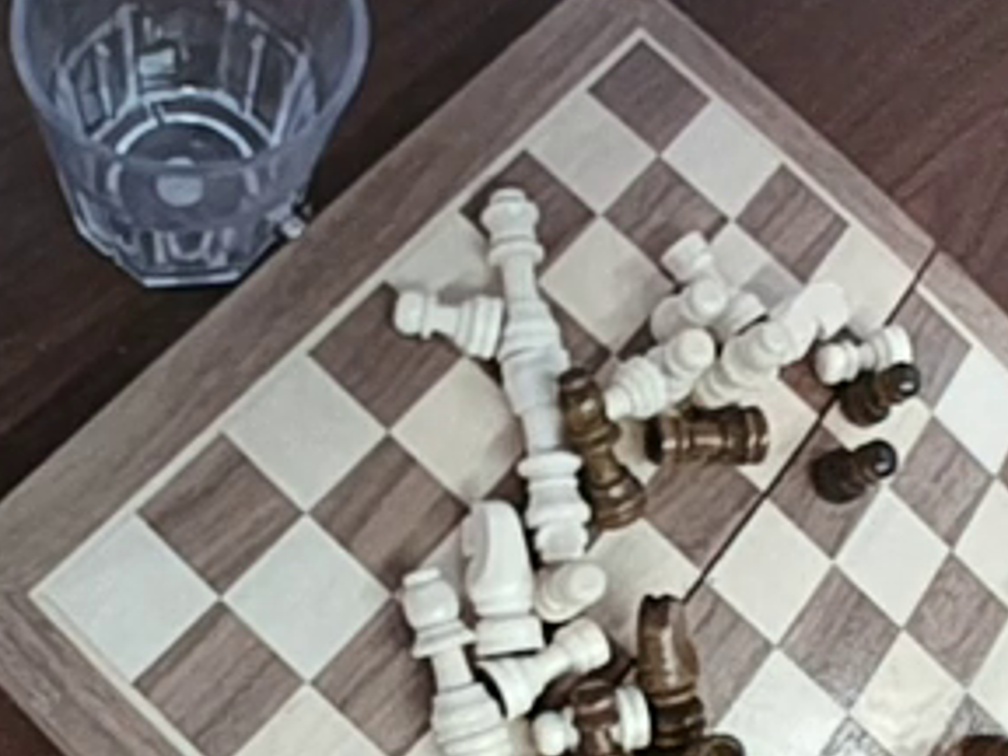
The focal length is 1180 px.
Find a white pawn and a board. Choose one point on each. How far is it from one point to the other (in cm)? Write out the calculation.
White pawn: pixel (467, 320), depth ≈ 30.6 cm
Board: pixel (180, 589), depth ≈ 27.9 cm
Gap across the image ≈ 9.7 cm
Depth gap = 30.6 - 27.9 = 2.7 cm
Straight-line distance = √(gap across the image² + depth gap²) = √(9.7² + 2.7²) = 10.1 cm
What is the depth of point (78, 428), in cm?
29.2
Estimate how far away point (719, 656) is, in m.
0.292
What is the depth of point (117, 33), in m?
0.307
